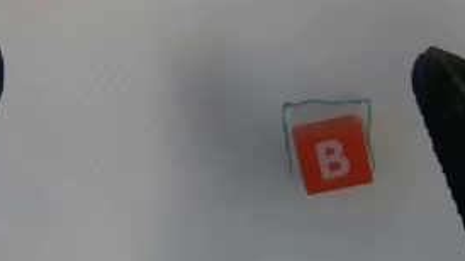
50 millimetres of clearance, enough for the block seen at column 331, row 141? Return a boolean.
True

